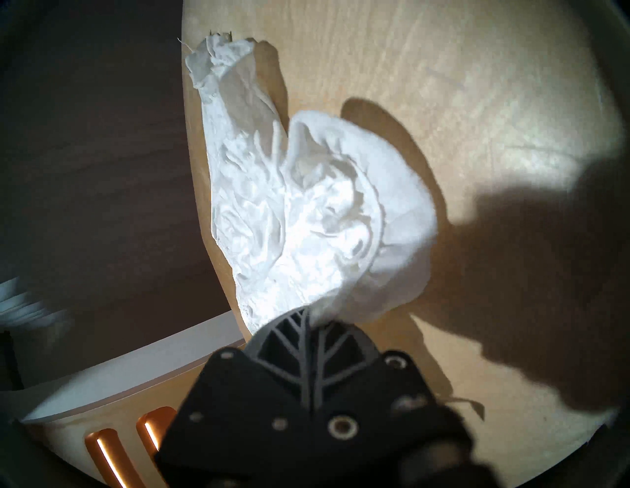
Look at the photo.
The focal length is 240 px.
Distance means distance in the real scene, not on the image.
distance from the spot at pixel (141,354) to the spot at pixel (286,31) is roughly 66.1in
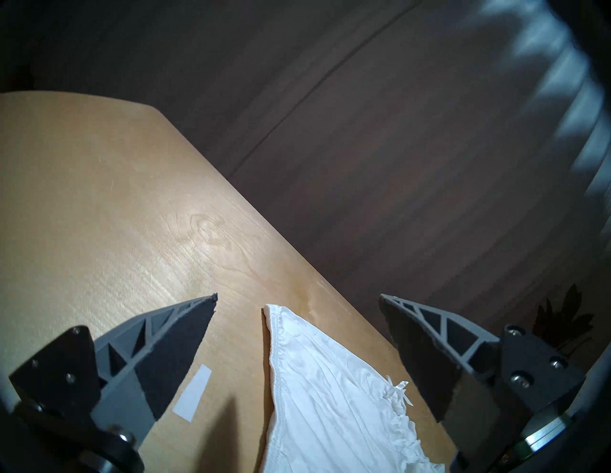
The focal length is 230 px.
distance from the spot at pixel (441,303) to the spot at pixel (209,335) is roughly 47.2in
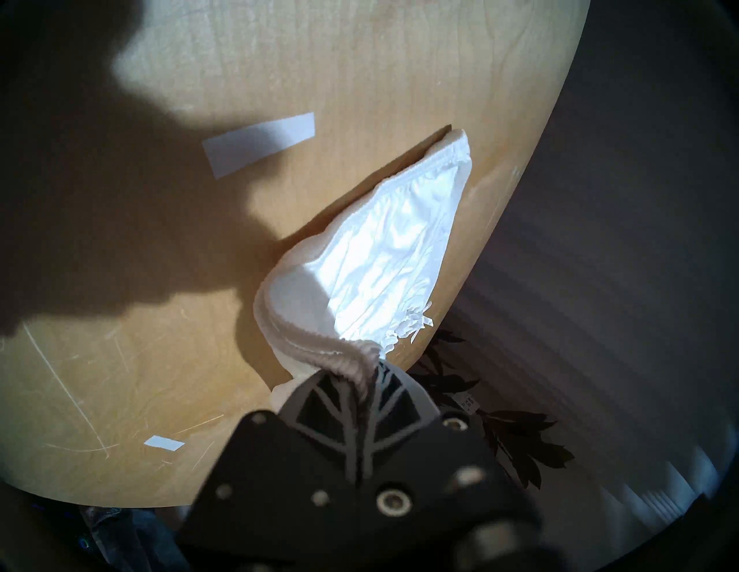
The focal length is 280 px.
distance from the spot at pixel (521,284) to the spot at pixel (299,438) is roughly 45.3in
